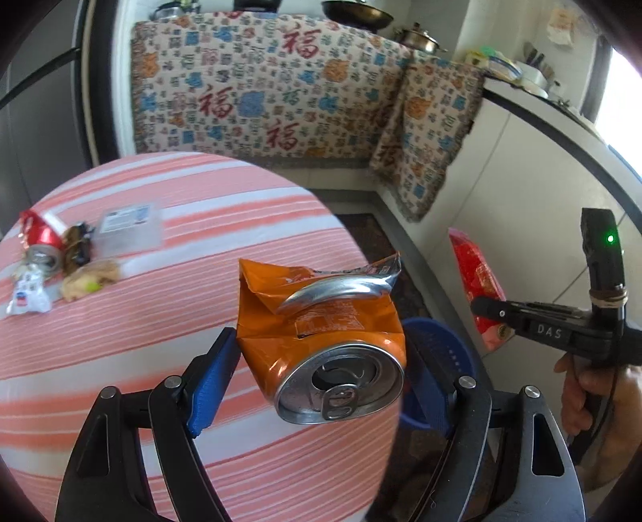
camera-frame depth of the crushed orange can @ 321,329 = 3.7 in.
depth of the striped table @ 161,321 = 7.3 in.
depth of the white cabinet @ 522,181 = 17.9 in.
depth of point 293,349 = 3.4 in.
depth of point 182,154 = 15.2 in.
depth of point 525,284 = 19.0 in.
